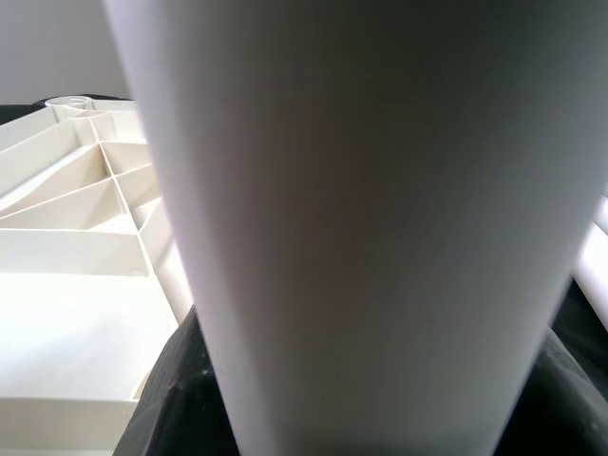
Input: how far is the surface at x=165, y=364 from the surface at x=574, y=82 in real life
Roughly is fine.
Output: The surface at x=574, y=82 and the surface at x=165, y=364 sit about 3 in from each other.
Input: Need depth of the surface at x=139, y=425 from the camera. Roughly is fine.
Output: From the viewpoint of this photo, the surface at x=139, y=425 is 2 in away.
Input: I want to know how far the surface at x=300, y=175 is from the camera. Roughly is fine.
Output: The surface at x=300, y=175 appears at a camera distance of 2 in.
Input: Can you tell how far the surface at x=182, y=337 is from the camera? Roughly is fine.
Output: The estimated depth of the surface at x=182, y=337 from the camera is 3 in.
Input: The surface at x=382, y=86 and the surface at x=181, y=330: distance? Roughly is fine.
Output: The Euclidean distance from the surface at x=382, y=86 to the surface at x=181, y=330 measures 2 in.
Input: So how far away from us is the surface at x=181, y=330 in this picture? Roughly is fine.
Output: The surface at x=181, y=330 appears at a camera distance of 3 in.
Input: Say how far the surface at x=300, y=175 is from the surface at x=139, y=425. Roughly is fine.
Output: Going straight from the surface at x=300, y=175 to the surface at x=139, y=425 covers 2 in.
